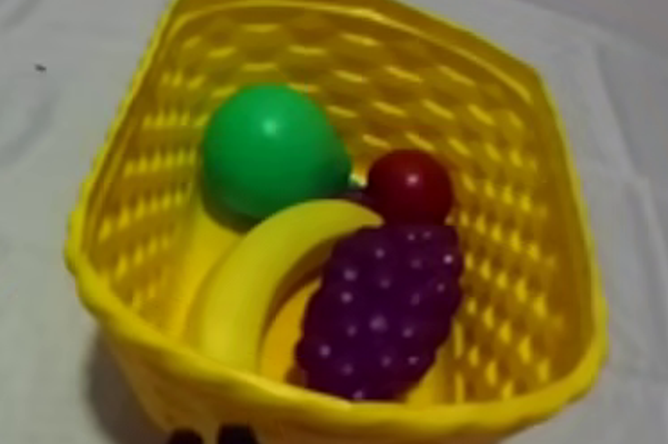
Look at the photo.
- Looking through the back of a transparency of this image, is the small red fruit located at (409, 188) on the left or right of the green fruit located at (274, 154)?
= left
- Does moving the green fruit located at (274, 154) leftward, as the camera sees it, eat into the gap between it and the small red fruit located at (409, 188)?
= no
